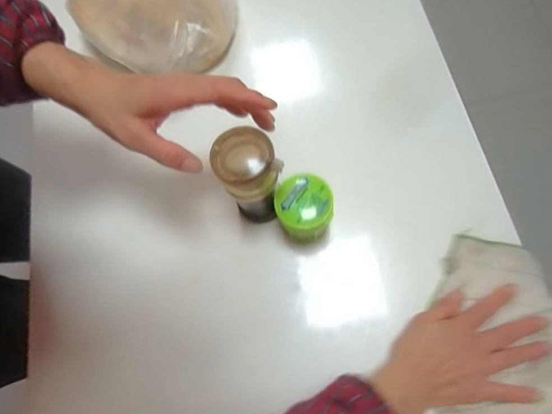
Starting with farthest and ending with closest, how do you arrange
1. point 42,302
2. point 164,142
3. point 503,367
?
point 42,302, point 503,367, point 164,142

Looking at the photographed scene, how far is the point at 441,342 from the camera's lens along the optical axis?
0.383 m

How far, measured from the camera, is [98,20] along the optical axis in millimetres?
556

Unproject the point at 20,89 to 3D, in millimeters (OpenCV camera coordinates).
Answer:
(-206, -95, 327)

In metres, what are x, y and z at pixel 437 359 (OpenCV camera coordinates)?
(0.165, 0.155, 0.377)

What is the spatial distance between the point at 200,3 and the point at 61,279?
1.335ft

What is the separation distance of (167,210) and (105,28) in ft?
0.897

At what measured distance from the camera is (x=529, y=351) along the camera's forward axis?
395 mm

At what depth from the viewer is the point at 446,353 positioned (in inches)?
14.91

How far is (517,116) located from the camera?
1.577 metres

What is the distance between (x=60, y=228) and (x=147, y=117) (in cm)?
29.4

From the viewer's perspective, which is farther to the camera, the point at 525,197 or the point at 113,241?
the point at 525,197

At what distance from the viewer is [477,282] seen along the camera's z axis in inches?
16.95

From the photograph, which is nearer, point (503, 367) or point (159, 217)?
point (503, 367)

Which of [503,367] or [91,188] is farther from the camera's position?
[91,188]

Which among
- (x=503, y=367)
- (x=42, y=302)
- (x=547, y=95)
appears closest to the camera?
(x=503, y=367)

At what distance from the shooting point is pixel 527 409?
37.6 cm

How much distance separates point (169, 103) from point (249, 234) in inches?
8.67

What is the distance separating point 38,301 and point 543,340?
59.9 centimetres

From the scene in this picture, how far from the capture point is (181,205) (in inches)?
20.48

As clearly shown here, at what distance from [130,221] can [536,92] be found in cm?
167.3

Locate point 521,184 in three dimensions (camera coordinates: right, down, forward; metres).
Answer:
(1.067, -0.099, 1.580)

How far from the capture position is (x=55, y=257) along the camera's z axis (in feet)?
1.706
